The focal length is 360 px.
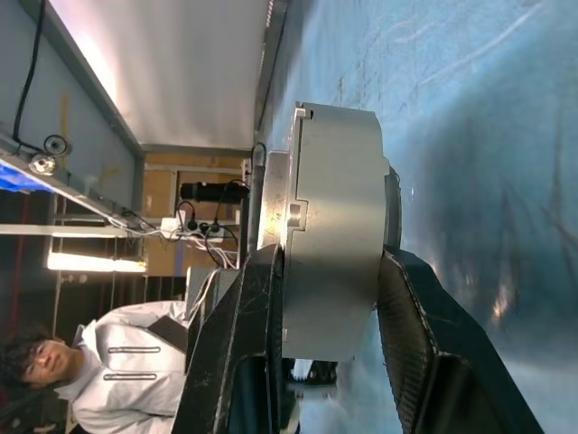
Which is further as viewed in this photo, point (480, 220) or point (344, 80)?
point (344, 80)

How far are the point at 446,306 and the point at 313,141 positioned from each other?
0.170 ft

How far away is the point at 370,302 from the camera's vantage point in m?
0.093

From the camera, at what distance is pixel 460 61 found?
12.8cm

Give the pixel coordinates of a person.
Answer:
(98, 358)

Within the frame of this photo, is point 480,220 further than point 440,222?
No

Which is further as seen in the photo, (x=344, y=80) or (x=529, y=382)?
(x=344, y=80)

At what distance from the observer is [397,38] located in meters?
0.176

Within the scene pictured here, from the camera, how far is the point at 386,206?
91 mm

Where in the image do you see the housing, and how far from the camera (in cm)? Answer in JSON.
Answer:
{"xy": [335, 225], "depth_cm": 8.7}

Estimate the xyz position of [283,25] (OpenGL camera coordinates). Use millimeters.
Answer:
(-4, 344, -627)

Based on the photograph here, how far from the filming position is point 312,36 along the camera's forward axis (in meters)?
0.378

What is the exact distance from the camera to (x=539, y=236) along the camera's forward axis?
9.3cm

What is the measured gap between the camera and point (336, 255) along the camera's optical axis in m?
0.088

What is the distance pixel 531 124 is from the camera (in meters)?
0.097

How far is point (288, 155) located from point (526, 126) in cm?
6.7

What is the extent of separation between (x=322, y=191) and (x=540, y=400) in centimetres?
7.7

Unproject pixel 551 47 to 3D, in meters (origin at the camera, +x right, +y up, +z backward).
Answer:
(0.069, 0.045, -0.092)

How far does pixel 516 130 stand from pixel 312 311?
78 millimetres
